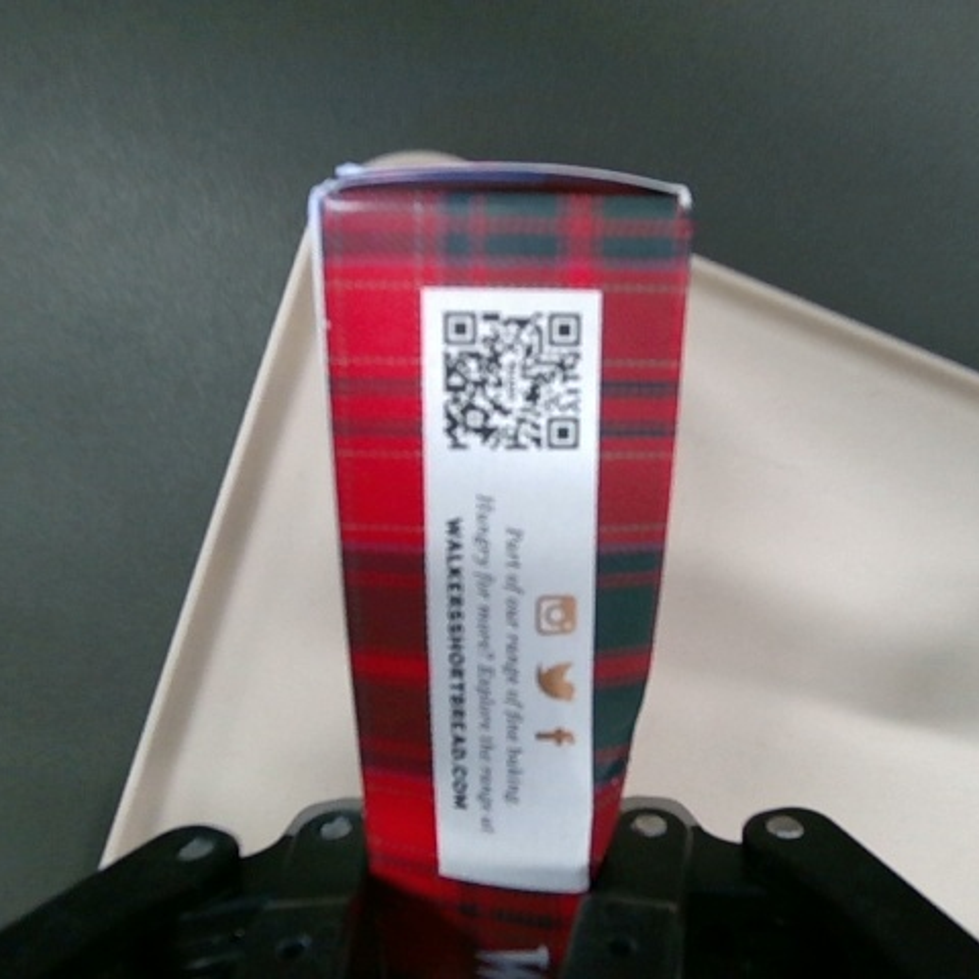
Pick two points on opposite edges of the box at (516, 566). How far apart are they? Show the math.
Actual size ≈ 3.4 cm
Opposite edges: (344, 574), (664, 560)
Apparent size = √((664 − 344)² + (574 − 560)²) = 320 px
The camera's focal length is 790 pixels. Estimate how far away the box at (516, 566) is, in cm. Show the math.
Depth = focal length × actual size ÷ apparent size = 790 × 3.4 ÷ 320 = 8.4 cm
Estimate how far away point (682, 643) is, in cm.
25.7
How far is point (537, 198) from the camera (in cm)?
7.3
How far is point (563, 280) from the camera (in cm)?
7.4
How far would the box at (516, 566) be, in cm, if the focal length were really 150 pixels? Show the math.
Depth = focal length × actual size ÷ apparent size = 150 × 3.4 ÷ 320 = 1.6 cm
